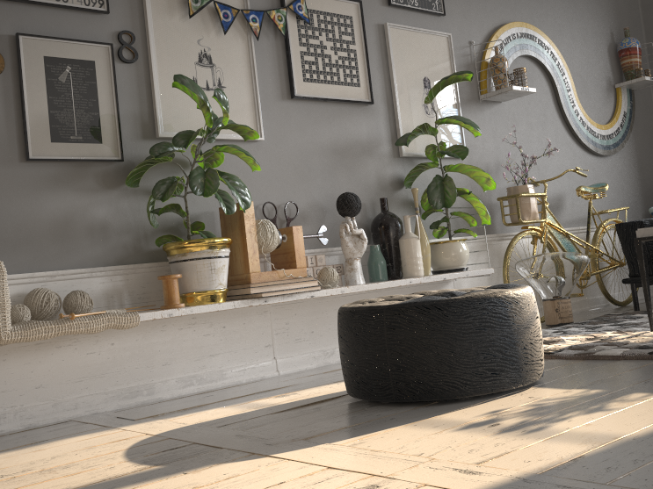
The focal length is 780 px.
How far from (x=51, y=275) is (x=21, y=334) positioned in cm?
42

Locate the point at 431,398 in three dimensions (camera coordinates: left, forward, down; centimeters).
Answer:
(-34, 252, 49)

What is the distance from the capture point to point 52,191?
320 centimetres

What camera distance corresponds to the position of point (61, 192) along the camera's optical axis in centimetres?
322

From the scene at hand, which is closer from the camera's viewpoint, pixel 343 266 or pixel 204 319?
pixel 204 319

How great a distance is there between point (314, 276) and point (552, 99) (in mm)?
2694

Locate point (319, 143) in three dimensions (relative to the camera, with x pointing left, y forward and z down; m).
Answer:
(0.04, 4.15, -0.54)

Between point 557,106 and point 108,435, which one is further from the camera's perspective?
point 557,106

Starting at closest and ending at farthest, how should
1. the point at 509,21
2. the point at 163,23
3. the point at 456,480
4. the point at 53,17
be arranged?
1. the point at 456,480
2. the point at 53,17
3. the point at 163,23
4. the point at 509,21

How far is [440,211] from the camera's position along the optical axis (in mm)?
4460

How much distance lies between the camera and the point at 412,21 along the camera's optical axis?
473 centimetres

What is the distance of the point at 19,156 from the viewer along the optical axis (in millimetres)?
3131

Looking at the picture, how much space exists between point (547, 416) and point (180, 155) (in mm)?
2126

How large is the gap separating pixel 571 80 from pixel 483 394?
152 inches

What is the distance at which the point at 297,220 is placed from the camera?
4.00 metres

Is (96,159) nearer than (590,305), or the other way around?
(96,159)

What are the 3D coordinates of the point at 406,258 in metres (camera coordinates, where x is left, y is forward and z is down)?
(-0.42, 4.11, 0.07)

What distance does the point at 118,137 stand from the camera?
3.39 m

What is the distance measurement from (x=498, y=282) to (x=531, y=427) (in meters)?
3.00

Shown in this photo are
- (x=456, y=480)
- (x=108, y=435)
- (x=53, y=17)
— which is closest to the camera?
(x=456, y=480)

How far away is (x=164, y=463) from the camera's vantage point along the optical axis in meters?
2.12

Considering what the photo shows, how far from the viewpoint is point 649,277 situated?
4948mm

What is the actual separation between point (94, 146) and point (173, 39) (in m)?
0.67
